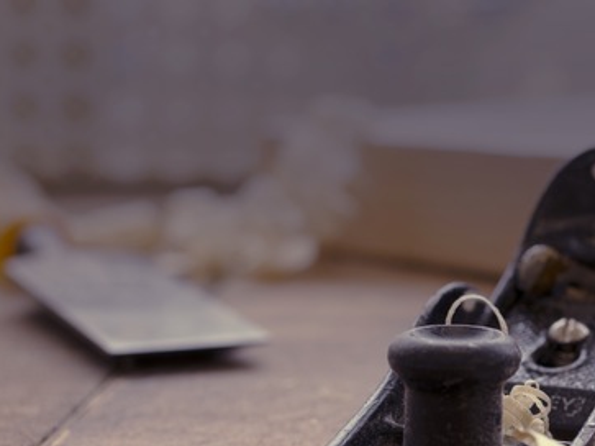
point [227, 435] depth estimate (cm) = 50
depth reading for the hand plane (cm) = 50
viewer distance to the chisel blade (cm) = 62
